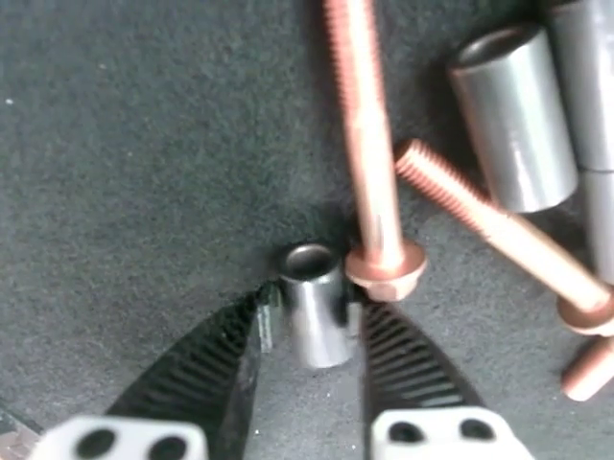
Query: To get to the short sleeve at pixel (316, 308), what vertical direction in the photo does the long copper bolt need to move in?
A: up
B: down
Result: B
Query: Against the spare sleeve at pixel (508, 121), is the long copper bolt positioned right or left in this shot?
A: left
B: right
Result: A
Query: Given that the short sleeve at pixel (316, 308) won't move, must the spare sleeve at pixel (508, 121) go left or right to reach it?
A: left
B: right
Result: A
